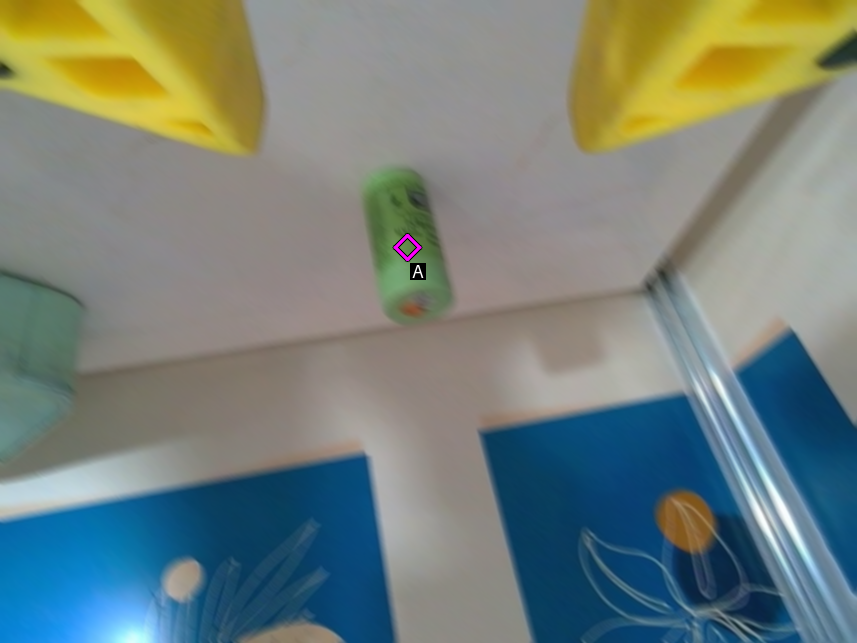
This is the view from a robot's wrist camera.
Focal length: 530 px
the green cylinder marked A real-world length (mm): 115
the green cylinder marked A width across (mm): 48
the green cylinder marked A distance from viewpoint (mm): 353
